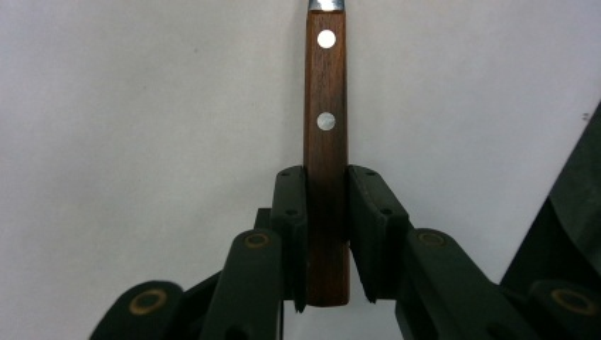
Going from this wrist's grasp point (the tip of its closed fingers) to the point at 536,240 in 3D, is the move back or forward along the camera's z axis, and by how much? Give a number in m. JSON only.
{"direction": "forward", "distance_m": 0.069}

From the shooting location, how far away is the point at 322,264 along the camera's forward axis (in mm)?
88

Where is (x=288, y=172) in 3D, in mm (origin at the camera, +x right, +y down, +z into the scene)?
(-3, 1, 100)

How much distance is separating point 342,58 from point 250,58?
3.9cm

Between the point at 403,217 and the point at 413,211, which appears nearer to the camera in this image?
the point at 403,217

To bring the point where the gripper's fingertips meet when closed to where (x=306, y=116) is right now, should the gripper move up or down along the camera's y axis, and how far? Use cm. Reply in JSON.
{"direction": "up", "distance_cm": 2.2}

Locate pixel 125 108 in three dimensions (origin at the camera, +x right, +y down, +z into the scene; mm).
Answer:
(-61, -22, 108)

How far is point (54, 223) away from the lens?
4.24 inches

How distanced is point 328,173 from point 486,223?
73mm

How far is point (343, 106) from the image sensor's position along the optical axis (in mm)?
87

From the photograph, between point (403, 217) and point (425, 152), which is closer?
point (403, 217)

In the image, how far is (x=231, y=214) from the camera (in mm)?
111

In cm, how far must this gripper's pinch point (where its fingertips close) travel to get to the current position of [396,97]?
4.2

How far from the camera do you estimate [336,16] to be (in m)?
0.088

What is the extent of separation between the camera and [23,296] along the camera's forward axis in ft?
0.354

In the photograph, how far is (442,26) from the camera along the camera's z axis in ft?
0.374

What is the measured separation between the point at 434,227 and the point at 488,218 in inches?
0.86

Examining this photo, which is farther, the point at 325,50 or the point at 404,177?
the point at 404,177

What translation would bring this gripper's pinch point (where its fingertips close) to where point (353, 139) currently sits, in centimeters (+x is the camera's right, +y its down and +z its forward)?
(0.9, -1.8, 0.1)

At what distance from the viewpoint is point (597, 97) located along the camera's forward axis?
0.391ft

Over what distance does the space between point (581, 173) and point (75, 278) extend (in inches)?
10.03

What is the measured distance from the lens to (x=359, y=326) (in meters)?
0.116

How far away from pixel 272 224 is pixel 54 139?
8.9 cm

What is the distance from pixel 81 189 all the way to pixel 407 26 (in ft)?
0.433

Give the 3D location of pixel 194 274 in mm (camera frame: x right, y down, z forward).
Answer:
(-38, 38, 111)
